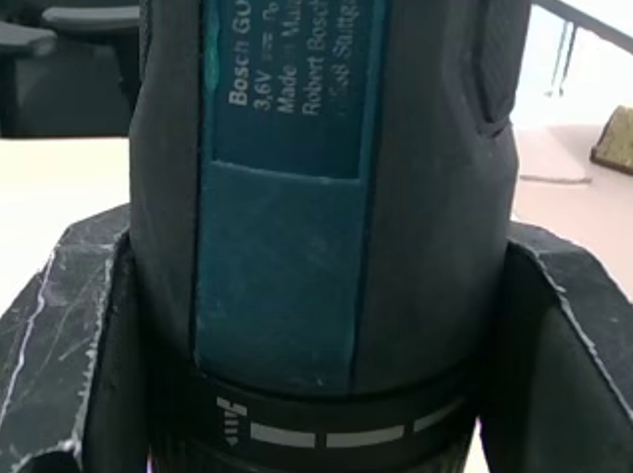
real distance point (614, 334) to point (200, 38):
0.041 m
point (204, 126) camera range:
0.063 m
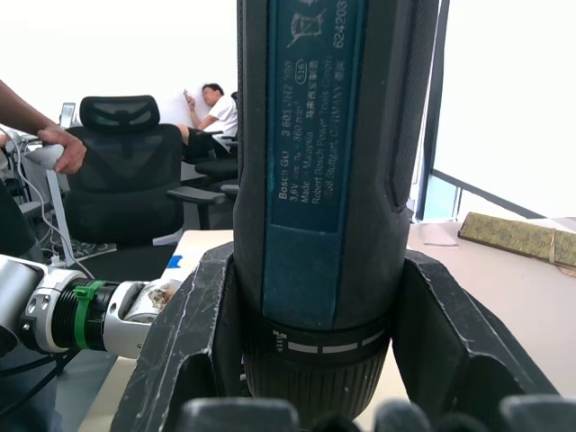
real distance point (25, 293) to point (552, 279):
0.606 m
point (310, 243) camera range:
0.065 m
